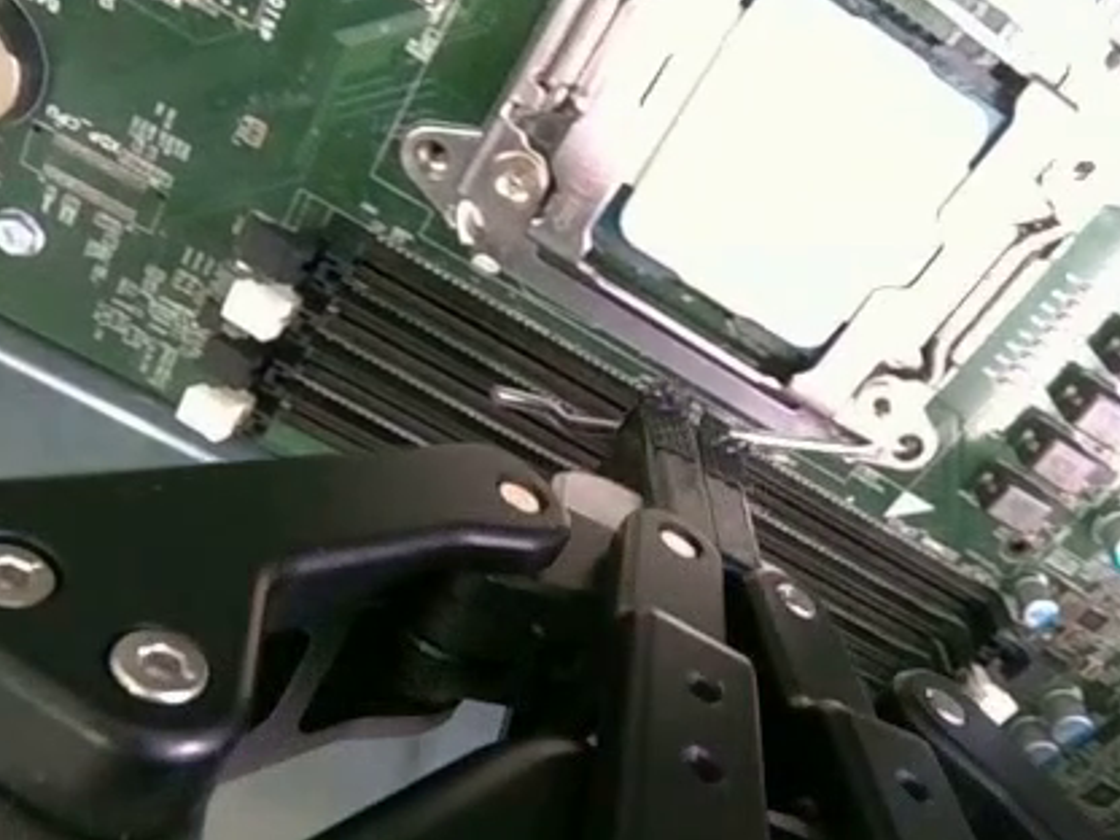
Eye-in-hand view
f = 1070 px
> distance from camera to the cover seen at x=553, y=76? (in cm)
15.1 centimeters
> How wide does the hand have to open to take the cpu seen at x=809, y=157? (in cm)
4.1 centimeters
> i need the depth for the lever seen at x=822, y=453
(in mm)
190 millimeters
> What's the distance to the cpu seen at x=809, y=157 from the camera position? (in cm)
15.4 centimeters
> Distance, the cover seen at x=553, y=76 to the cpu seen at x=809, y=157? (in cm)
3.8 centimeters
